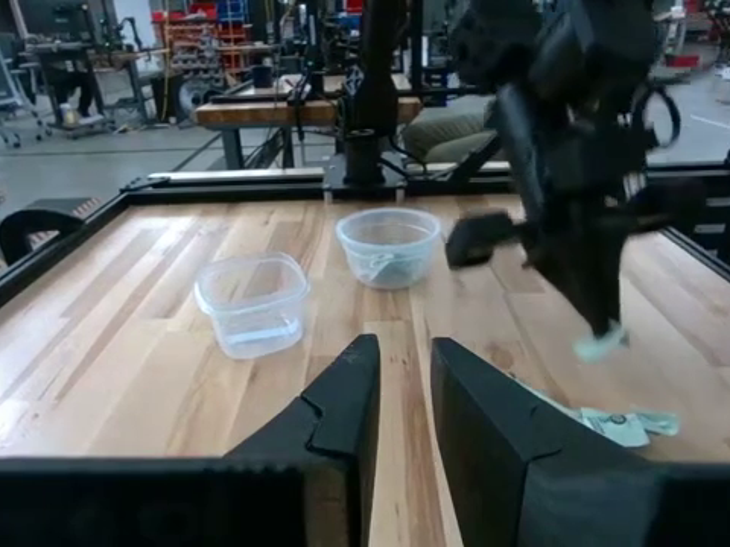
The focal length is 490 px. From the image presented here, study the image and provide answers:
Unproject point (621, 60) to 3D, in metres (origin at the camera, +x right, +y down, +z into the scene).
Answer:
(0.157, -0.131, 0.301)

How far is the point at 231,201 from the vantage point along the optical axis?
76.1 cm

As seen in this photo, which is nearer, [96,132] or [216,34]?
[216,34]

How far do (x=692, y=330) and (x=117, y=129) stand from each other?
488.4 cm

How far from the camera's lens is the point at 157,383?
15.04 inches

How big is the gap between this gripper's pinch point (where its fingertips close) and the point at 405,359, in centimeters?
29.4

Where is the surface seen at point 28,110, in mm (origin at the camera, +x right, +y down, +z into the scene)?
(-2952, -1433, 4291)

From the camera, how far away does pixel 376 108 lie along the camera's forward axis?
0.671 m

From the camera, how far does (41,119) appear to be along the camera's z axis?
4.250 meters

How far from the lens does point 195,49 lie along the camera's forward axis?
11.961 feet

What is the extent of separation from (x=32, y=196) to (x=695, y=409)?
3507 mm

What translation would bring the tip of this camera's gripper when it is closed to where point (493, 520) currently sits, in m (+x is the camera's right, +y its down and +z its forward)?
(0.010, 0.019, -0.033)

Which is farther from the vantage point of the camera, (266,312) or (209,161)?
(209,161)

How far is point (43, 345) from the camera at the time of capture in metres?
0.436

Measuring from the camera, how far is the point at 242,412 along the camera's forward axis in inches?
13.81

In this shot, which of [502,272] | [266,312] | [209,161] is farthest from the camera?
[209,161]

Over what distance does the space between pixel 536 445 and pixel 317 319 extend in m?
0.397

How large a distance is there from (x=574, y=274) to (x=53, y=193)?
3.404 meters

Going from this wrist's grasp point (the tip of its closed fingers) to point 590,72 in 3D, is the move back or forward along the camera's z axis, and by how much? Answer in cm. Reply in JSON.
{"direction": "forward", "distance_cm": 20.0}

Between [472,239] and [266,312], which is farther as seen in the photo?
[266,312]

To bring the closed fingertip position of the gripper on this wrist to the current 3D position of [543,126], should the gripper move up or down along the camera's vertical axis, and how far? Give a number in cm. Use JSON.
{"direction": "up", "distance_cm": 12.4}

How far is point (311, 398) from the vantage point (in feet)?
0.253

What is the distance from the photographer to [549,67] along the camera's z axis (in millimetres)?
331

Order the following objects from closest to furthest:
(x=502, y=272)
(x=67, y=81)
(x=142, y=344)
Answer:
(x=142, y=344) → (x=502, y=272) → (x=67, y=81)

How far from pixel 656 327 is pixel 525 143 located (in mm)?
209

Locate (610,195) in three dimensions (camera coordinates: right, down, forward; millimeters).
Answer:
(162, -51, 322)

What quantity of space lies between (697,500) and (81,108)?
16.841 feet
